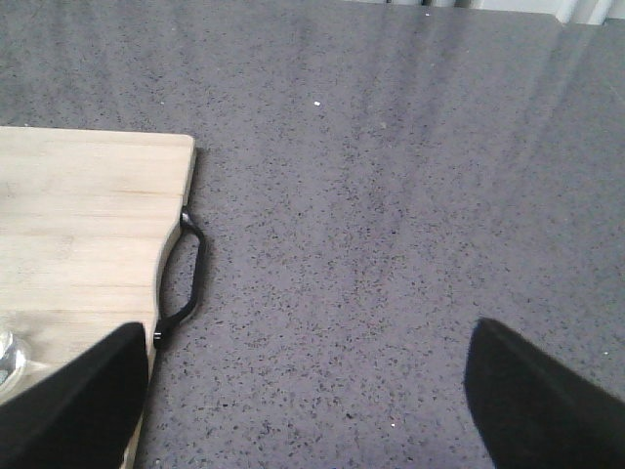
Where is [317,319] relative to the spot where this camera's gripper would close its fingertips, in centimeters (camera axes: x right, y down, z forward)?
(0.0, 3.3, 20.4)

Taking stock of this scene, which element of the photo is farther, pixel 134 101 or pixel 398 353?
pixel 134 101

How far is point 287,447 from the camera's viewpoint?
26.5 centimetres

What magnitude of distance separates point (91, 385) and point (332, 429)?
0.699ft

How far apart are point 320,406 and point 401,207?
0.182m

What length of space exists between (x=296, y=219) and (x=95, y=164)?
0.164 meters

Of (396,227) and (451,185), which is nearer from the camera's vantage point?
(396,227)

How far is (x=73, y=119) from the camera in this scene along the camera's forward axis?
0.443 m

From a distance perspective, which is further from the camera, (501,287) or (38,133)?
(38,133)

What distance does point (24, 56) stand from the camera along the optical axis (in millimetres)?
506

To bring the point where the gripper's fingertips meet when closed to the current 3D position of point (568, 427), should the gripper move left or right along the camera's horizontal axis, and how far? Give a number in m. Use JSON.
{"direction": "right", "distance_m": 0.040}

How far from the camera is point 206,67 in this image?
0.519 m

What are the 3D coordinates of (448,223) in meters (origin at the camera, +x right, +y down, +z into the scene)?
(0.108, -0.001, 0.391)

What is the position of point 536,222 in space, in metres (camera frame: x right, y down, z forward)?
(0.183, -0.001, 0.399)

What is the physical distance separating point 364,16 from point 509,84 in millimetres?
212

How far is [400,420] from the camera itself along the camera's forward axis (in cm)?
28.0

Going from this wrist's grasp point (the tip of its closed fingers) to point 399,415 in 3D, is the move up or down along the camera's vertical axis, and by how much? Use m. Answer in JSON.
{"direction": "down", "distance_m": 0.081}

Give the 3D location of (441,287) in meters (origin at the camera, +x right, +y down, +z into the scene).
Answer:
(0.091, 0.046, 0.347)

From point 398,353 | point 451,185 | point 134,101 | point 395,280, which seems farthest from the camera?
point 134,101

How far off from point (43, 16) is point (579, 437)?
66.9 cm

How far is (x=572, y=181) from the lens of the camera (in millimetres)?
438

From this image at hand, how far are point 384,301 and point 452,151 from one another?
0.190m

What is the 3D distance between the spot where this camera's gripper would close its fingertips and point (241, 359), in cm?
19.4

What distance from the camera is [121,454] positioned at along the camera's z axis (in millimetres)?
99

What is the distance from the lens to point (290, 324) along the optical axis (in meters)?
0.317

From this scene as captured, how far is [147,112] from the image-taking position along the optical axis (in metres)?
0.458

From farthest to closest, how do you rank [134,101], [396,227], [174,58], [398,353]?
[174,58] > [134,101] > [396,227] > [398,353]
